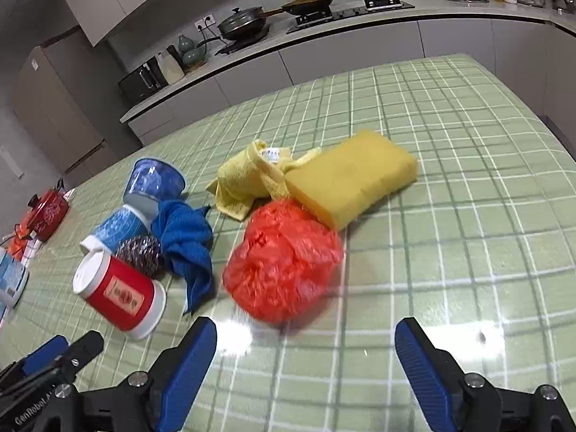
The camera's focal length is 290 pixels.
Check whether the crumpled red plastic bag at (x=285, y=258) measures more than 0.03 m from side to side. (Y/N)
Y
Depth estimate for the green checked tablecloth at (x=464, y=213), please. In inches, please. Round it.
8 in
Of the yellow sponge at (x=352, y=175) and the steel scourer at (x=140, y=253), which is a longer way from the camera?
The steel scourer
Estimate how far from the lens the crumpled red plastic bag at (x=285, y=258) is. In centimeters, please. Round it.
18 cm
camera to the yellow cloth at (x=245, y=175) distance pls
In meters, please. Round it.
0.25 m
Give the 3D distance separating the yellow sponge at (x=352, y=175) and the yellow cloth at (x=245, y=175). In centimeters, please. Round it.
10 cm
